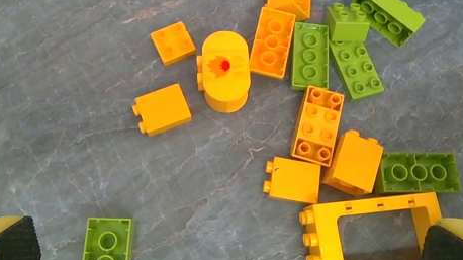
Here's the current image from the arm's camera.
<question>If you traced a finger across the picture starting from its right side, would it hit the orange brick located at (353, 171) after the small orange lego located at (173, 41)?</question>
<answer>No</answer>
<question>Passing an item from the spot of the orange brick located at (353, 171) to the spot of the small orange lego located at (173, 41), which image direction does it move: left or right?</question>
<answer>Left</answer>
